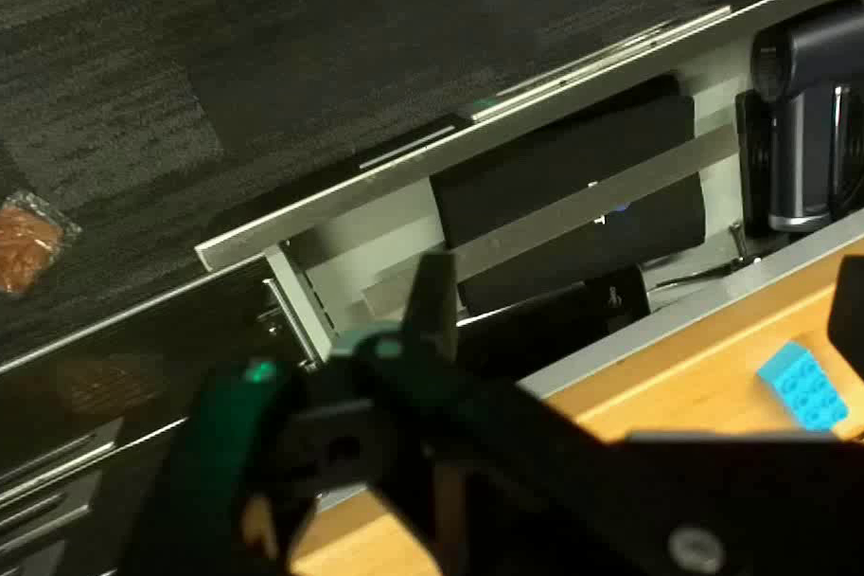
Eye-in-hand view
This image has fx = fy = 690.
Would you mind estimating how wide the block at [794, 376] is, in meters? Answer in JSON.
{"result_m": 0.033}
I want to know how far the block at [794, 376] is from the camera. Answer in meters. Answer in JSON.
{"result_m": 0.450}
